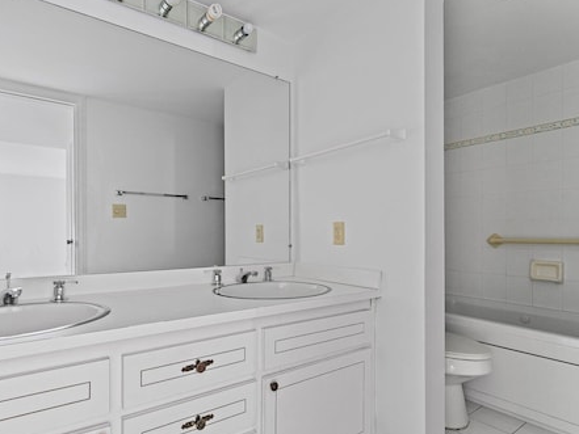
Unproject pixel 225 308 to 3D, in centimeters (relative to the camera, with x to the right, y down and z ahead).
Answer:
(-22, 30, 117)

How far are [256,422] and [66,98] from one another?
1.41m

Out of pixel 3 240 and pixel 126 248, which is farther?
pixel 126 248

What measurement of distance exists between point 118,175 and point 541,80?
2.90 meters

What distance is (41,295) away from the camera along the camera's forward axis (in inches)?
48.2

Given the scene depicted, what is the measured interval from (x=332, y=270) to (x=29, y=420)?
4.62ft

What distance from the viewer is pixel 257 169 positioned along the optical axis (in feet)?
6.71

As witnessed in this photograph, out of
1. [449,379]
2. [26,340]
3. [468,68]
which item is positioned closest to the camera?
[26,340]

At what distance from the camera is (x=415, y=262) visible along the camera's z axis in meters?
1.57

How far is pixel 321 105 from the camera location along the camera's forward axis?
2025 millimetres

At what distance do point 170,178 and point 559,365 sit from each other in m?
2.16

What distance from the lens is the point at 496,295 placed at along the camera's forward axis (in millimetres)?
2967

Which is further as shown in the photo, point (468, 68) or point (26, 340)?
point (468, 68)

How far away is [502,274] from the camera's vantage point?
2.96 metres

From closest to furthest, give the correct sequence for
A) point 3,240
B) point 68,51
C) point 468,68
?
1. point 3,240
2. point 68,51
3. point 468,68

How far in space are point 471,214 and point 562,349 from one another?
1.36 metres

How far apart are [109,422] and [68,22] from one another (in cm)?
146

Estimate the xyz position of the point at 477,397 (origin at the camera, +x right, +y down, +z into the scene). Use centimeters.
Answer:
(111, 110, 229)

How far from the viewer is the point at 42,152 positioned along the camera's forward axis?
1297mm

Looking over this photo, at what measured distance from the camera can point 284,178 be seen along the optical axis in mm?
2128

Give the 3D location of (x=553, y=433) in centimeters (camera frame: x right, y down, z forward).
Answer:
(135, 113, 201)

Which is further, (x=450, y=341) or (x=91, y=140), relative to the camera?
(x=450, y=341)

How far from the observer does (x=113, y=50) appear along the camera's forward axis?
151 centimetres
